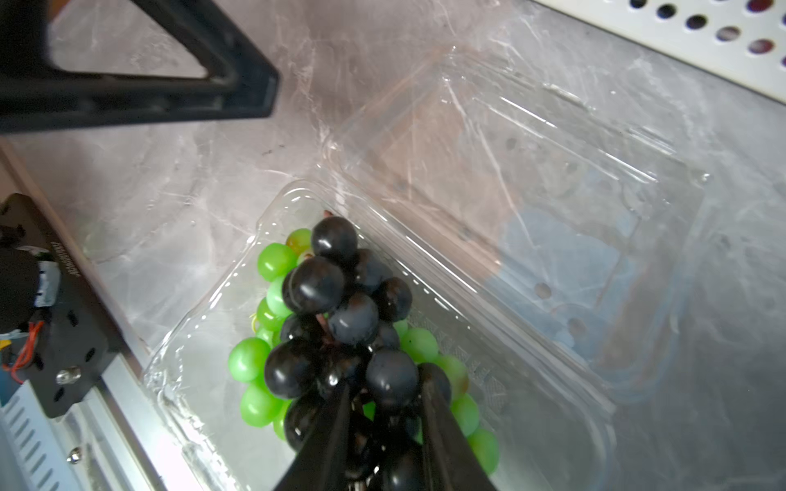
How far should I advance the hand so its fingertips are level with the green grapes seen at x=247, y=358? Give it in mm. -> 39 mm
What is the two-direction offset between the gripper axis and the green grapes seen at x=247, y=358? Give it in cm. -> Left 7.2 cm, down 2.7 cm
